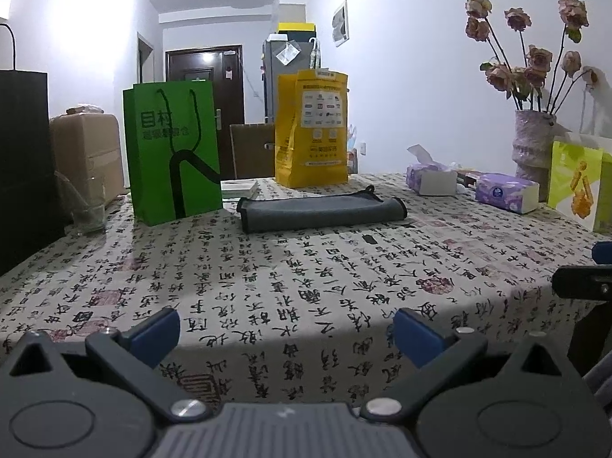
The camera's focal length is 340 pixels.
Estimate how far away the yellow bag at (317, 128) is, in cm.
93.9
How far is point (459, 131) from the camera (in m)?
1.198
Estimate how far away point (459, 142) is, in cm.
121.8
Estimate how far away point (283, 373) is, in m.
0.285
